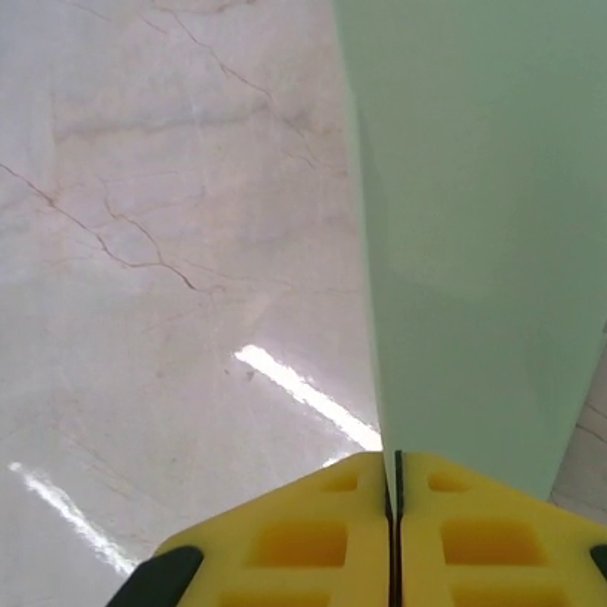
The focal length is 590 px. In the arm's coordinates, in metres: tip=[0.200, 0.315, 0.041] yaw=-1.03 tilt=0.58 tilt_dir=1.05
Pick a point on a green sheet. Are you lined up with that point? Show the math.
Green sheet: at (519, 39)
Spot straight below the gripper: (440, 435)
Offset right in the image ≈ 0.018 m
Offset up in the image ≈ 0.081 m
Image right, in the arm's axes = (cos(yaw), sin(yaw)) = (cos(-1.03), sin(-1.03)) = (0.515, -0.857)
Image up, in the arm's axes = (-sin(yaw), cos(yaw)) = (0.857, 0.515)
Move = offset right · image right + offset up · image up = 0.018 · (0.515, -0.857) + 0.081 · (0.857, 0.515) = (0.079, 0.026) m
Goal = tip + move = (0.200, 0.315) + (0.079, 0.026) = (0.279, 0.341) m
Distance to move = √(0.079² + 0.026²) = 0.083 m
Lined up (within 0.02 m)? 0.083 ≥ 0.02, so no
